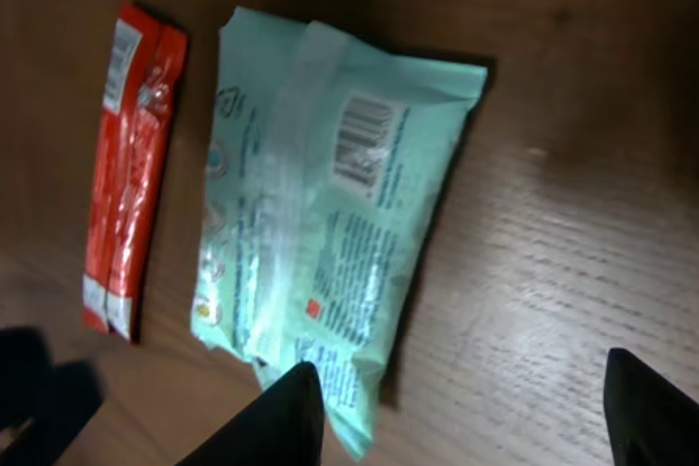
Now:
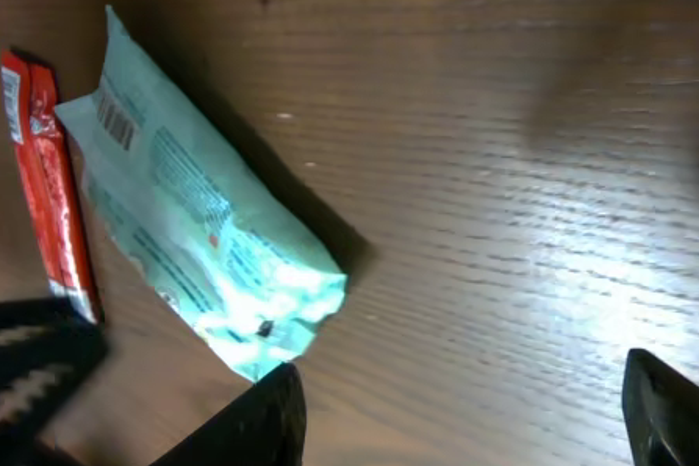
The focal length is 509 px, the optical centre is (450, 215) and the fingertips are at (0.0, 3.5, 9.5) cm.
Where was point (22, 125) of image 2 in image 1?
[126, 93]
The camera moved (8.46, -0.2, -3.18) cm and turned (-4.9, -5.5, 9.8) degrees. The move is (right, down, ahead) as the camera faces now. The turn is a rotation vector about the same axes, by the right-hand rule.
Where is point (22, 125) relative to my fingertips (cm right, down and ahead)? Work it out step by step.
Match in image 1: (126, 93)
Lens distortion: small
Corrected for the turn = (126, 93) rotated by (4.9, 5.5, -9.8) degrees = (167, 106)
Disparity in x = 167 - 22 = 145 px
Pixels from centre = 167 - 450 = -283 px
Depth = (focal length × move right - pixels from centre × move ahead) / disparity = (509 × 8.46 - (-283) × (-3.18)) / 145 = (4306.14 - 899.94) / 145 = 3406.2 / 145 = 23.5 cm
Right of the camera ≈ -20.0 cm
Down from the camera ≈ -4.2 cm
From the fingertips = (right, down, depth) - fingertips = (-20.0, -4.2, 23.5) - (0.0, 3.5, 9.5) = (-20.0, -7.7, 14.0) cm
Between the fingers? no
